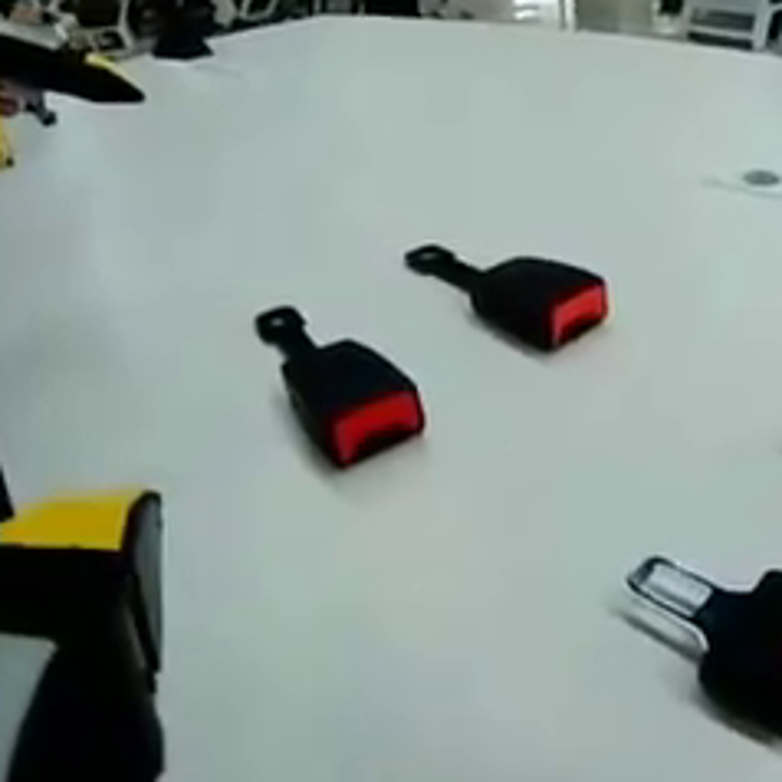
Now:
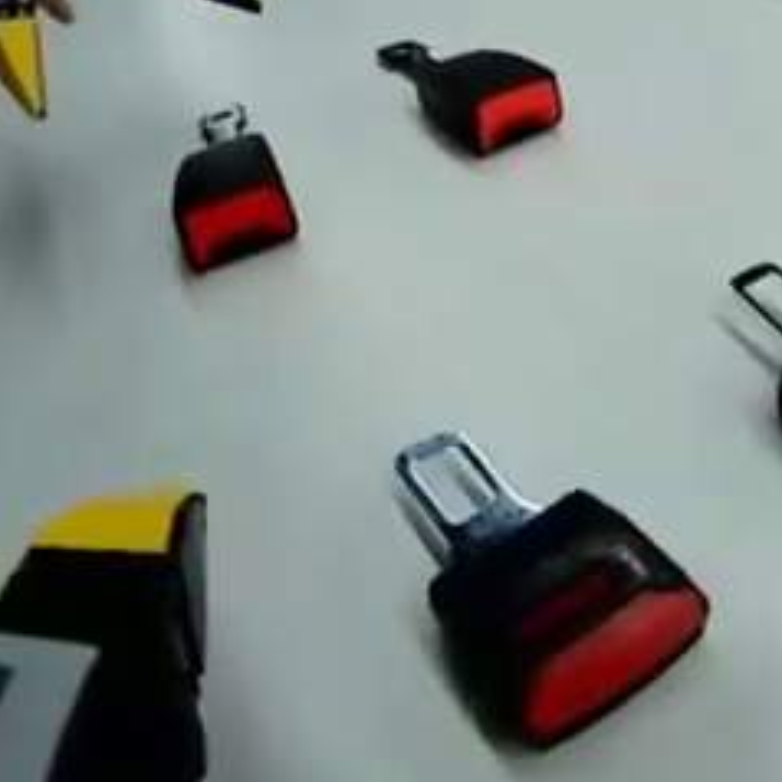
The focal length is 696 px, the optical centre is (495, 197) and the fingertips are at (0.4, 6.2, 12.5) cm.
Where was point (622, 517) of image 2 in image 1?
out of view
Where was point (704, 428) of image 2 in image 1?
out of view
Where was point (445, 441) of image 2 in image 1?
[654, 562]
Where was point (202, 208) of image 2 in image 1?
[344, 415]
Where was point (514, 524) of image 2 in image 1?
[733, 604]
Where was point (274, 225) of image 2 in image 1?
[407, 422]
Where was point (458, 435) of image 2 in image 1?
[662, 556]
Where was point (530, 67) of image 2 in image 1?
[576, 273]
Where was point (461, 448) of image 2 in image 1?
[668, 564]
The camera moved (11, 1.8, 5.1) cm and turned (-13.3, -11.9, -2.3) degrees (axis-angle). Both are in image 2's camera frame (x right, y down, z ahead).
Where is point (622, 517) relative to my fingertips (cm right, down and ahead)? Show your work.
Match in image 1: out of view, so can't triangulate
Depth ≈ 13.6 cm
Right of the camera ≈ 2.7 cm
Down from the camera ≈ 6.8 cm
Offset = (right, down, depth) - fingertips = (2.7, 6.8, 13.6) - (0.4, 6.2, 12.5) = (2.3, 0.6, 1.1) cm
Between the fingers? maybe
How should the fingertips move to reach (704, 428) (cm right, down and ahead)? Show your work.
Match in image 1: out of view, so can't triangulate
Depth ≈ 18.5 cm
Right of the camera ≈ 6.0 cm
Down from the camera ≈ 6.6 cm
Offset = (right, down, depth) - fingertips = (6.0, 6.6, 18.5) - (0.4, 6.2, 12.5) = (5.6, 0.4, 6.0) cm
Between the fingers? no
